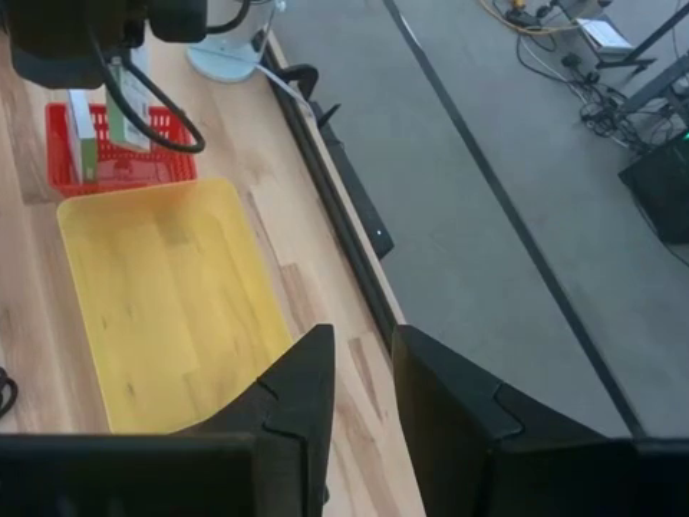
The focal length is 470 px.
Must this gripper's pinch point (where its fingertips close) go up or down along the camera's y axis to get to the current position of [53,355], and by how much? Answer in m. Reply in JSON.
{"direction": "down", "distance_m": 0.078}

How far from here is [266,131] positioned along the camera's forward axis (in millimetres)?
674

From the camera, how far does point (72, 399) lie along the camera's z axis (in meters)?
0.437

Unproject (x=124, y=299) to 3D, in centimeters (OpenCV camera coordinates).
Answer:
(-24.2, 4.5, 49.7)

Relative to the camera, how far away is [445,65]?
242.9 centimetres

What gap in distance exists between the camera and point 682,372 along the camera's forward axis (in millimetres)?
2099

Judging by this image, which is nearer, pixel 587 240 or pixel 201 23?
pixel 201 23

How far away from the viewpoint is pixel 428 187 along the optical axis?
1998 mm

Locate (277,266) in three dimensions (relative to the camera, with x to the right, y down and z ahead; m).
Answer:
(-0.085, 0.010, 0.588)

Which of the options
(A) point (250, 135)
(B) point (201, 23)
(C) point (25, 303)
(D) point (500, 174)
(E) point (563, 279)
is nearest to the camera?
(B) point (201, 23)

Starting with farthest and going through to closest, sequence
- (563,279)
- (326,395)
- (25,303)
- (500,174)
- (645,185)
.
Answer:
(645,185) → (500,174) → (563,279) → (25,303) → (326,395)

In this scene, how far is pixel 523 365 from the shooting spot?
177.8 cm

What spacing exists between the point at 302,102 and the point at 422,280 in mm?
1172

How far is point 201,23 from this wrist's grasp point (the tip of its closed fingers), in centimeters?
32.1

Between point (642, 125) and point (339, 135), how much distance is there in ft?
6.379

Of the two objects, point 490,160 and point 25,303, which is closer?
point 25,303

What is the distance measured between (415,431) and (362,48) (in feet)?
7.892

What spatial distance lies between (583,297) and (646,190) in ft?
2.802

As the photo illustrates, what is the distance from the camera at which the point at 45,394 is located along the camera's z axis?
43.1 cm

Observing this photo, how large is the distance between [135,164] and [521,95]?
2.447 metres

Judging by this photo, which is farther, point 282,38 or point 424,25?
point 424,25

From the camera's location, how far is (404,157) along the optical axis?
6.644ft

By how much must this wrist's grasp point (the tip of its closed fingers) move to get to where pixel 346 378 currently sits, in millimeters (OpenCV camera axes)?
(-3, 125, 452)

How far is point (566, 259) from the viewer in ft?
6.974

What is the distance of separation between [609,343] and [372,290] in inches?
70.00

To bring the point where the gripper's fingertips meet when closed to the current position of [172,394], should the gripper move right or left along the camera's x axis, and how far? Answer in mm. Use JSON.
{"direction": "left", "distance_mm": 184}

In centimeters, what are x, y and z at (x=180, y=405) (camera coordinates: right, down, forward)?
(-17.2, 15.3, 47.4)
